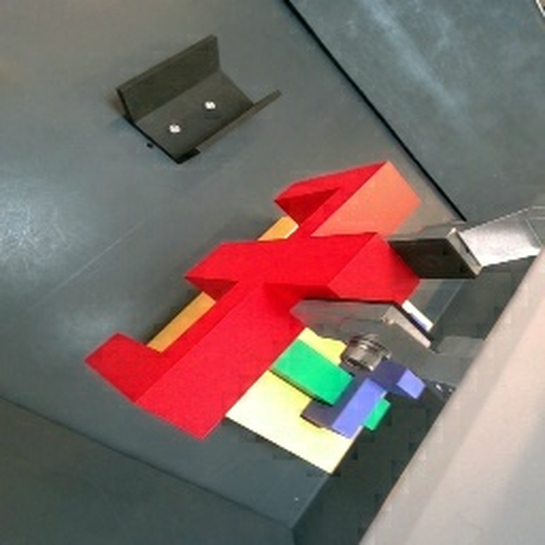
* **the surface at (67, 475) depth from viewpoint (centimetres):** 30
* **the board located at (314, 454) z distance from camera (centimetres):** 40
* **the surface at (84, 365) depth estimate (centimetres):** 34
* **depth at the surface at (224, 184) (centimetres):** 42
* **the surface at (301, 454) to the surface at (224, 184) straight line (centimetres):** 33
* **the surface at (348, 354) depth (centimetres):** 12
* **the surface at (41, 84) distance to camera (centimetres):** 34
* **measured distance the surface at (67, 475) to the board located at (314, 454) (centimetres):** 21
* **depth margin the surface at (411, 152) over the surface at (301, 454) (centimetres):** 17
